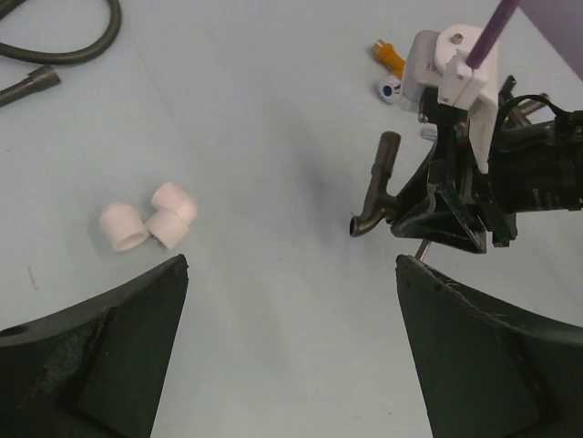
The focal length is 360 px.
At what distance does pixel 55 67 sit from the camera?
0.415 m

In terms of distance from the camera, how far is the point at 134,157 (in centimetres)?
39.5

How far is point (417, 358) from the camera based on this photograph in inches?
4.85

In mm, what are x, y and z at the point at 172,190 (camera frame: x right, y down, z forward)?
(-123, -32, 359)

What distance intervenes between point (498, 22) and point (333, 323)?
0.294 metres

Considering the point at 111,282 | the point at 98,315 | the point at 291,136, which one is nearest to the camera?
the point at 98,315

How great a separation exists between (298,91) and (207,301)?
297 millimetres

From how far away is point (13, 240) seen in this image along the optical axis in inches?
13.32

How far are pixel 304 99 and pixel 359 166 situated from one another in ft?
0.385

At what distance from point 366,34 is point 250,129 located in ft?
0.865

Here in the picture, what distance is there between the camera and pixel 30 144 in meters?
0.376

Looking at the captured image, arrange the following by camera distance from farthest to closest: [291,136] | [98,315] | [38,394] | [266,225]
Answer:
[291,136]
[266,225]
[98,315]
[38,394]

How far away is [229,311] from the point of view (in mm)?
355

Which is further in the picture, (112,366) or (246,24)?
(246,24)

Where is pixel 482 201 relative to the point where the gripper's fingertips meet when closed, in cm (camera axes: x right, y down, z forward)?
(12.2, -3.1, 7.7)

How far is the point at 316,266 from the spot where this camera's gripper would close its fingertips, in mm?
246

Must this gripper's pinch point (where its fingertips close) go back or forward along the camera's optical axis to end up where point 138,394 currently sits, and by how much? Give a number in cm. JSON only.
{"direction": "back", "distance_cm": 4.5}

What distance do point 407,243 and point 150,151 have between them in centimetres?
31.7

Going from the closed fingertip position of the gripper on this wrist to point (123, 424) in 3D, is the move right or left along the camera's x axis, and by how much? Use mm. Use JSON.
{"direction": "left", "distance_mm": 44}

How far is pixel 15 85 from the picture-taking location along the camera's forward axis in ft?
1.260

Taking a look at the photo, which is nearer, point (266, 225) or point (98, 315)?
point (98, 315)

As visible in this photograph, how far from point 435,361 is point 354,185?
0.346 metres

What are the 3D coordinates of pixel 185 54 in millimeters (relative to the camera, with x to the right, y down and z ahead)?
(-143, -219, 462)

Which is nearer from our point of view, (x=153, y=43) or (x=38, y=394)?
(x=38, y=394)

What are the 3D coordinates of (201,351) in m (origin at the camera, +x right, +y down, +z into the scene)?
(-0.088, 0.123, 0.337)

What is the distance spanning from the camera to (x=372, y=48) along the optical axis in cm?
53.6

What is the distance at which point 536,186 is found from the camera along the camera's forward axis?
219 millimetres
